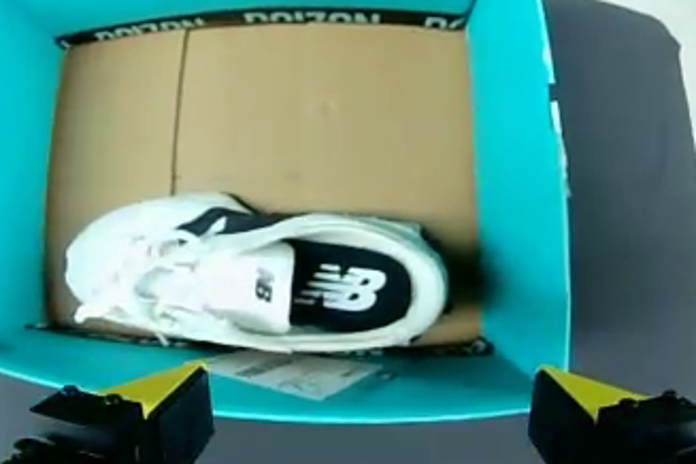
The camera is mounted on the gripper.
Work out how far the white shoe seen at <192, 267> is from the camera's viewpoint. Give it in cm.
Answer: around 26.6 centimetres
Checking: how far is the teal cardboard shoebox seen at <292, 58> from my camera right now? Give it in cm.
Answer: around 36.3 centimetres
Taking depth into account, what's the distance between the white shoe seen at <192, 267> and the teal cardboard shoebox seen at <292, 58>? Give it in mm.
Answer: around 197 millimetres
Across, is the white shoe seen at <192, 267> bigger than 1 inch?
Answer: yes
